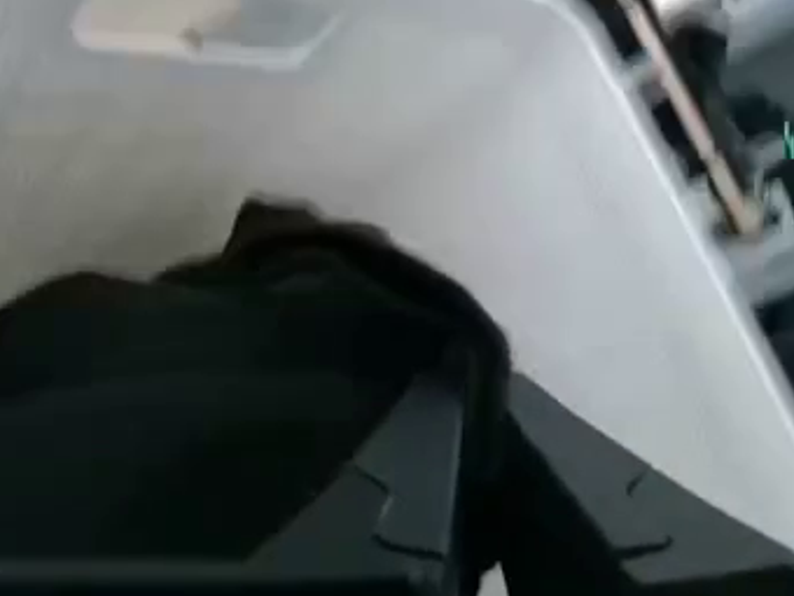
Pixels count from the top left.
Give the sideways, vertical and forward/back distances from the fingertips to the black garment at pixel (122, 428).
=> 51 millimetres to the left, 5 millimetres down and 2 millimetres forward to get there.
